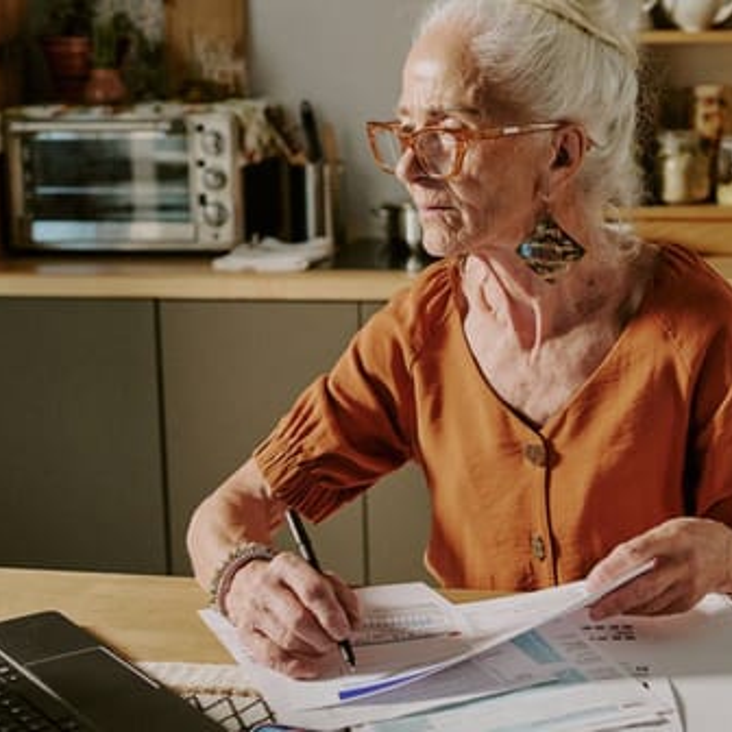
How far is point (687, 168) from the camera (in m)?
3.26
